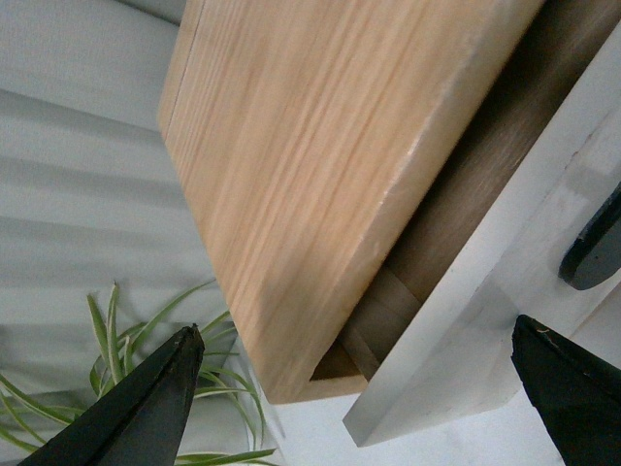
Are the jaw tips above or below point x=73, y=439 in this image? The jaw tips appear above point x=73, y=439 in the image.
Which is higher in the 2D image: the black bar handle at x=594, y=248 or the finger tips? In the 2D image, the black bar handle at x=594, y=248 appears higher than the finger tips.
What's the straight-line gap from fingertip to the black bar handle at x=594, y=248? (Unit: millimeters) Something like 63 mm.
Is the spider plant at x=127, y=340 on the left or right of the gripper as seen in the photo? From what I can see, left.
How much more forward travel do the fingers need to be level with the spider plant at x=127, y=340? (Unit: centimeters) Looks like 26.0 cm.
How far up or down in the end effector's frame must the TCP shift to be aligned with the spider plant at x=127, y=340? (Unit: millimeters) The gripper should go 265 mm down.
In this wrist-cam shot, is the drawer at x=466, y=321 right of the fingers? yep
